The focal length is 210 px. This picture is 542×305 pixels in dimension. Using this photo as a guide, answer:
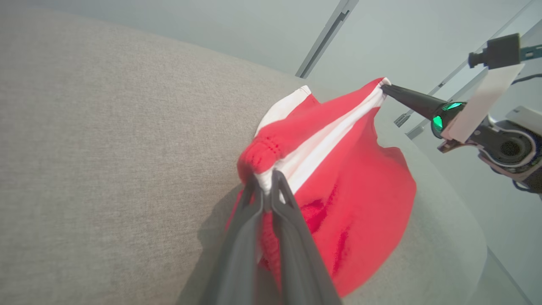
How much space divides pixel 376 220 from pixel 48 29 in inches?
14.93

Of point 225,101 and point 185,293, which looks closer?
point 185,293

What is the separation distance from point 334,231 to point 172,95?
0.637 ft

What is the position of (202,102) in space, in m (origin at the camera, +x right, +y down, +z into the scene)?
(-0.070, -0.061, 0.214)

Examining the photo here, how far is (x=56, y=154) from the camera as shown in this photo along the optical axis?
0.120m

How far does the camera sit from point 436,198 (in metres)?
0.373

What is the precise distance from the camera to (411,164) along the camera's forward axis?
42.0cm

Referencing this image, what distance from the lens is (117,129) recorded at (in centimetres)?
14.9

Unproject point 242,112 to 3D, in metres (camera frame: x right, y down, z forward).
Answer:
(-0.032, -0.056, 0.236)

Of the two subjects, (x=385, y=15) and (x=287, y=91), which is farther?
(x=385, y=15)

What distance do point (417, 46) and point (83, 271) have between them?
3.971 ft

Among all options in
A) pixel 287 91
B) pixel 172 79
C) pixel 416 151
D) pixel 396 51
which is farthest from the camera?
pixel 396 51

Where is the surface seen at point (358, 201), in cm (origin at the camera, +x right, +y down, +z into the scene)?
(9.3, 4.3, 22.1)

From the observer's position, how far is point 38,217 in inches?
3.90

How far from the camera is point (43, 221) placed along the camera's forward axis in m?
0.099

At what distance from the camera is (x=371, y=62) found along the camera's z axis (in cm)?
87.7

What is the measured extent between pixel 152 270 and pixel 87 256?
32 millimetres

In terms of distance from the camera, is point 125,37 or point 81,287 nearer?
point 81,287

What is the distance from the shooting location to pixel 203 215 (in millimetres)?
142

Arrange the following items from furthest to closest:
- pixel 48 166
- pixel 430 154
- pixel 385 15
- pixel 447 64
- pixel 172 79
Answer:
pixel 430 154, pixel 447 64, pixel 385 15, pixel 172 79, pixel 48 166

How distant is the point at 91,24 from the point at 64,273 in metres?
0.266

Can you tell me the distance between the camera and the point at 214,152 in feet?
0.589

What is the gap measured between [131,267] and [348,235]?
16.3cm
